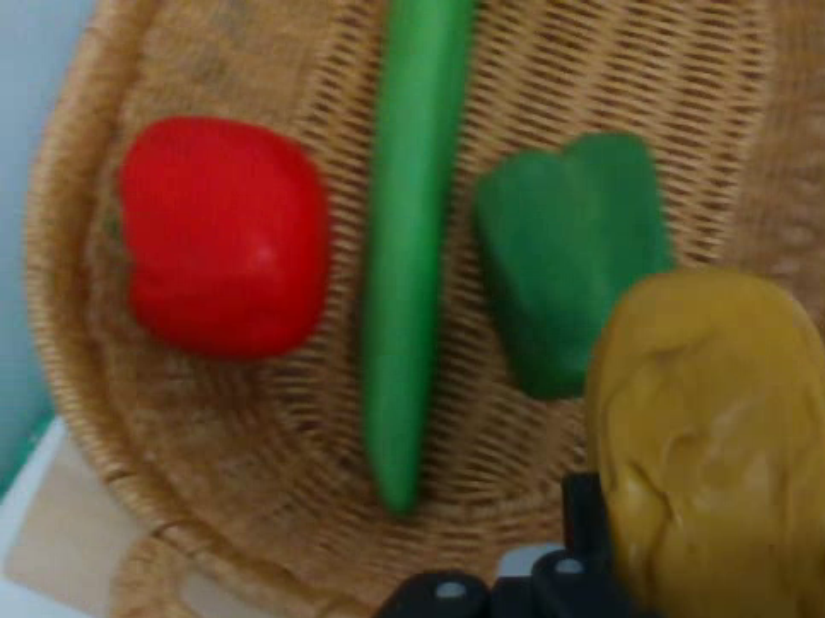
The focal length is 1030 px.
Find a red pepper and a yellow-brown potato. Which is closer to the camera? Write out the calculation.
Red pepper: pixel (222, 234), depth ≈ 32.6 cm
Yellow-brown potato: pixel (726, 485), depth ≈ 16.9 cm
Compare the depths: 16.9 < 32.6
Answer: yellow-brown potato
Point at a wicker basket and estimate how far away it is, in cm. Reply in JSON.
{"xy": [752, 122], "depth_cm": 40.1}
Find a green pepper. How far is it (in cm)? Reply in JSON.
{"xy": [564, 258], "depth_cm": 32.4}
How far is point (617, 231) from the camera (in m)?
0.326
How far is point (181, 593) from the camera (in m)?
0.351
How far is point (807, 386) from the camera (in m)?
0.177
